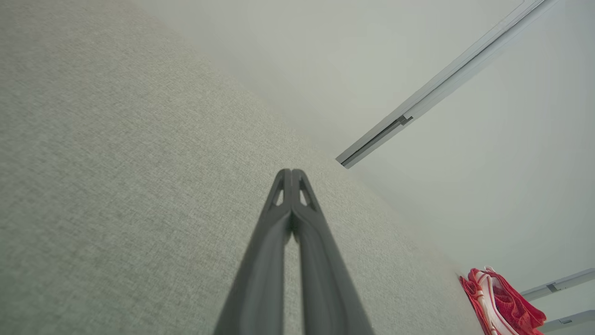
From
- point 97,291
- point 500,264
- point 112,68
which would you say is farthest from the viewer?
point 500,264

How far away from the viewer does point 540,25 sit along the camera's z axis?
1.722 ft

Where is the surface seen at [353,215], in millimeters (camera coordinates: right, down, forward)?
(83, 84, 342)

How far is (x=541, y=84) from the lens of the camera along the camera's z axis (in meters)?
0.587

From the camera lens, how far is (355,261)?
271 millimetres

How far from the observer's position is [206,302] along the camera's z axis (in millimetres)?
148

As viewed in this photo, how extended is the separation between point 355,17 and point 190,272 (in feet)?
2.124

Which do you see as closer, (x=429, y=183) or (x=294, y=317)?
(x=294, y=317)

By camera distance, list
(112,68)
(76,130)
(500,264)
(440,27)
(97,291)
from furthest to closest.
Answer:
1. (500,264)
2. (440,27)
3. (112,68)
4. (76,130)
5. (97,291)

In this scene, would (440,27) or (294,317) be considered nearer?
(294,317)

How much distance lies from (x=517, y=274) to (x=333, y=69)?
3.967ft

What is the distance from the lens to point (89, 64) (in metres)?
0.207

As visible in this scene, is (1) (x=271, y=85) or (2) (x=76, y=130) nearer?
(2) (x=76, y=130)

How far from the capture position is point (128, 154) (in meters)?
0.176

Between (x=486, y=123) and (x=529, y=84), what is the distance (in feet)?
0.458

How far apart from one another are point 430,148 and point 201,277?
771 mm

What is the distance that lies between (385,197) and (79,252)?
2.862 ft

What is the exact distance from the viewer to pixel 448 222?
0.874 meters

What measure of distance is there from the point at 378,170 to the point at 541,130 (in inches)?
19.16

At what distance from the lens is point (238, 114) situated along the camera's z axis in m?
0.317

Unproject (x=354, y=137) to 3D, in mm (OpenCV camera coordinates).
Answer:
(188, -70, 748)

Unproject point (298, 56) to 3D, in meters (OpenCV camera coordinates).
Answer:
(0.003, -0.291, 0.642)

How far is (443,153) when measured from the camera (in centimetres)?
73.4
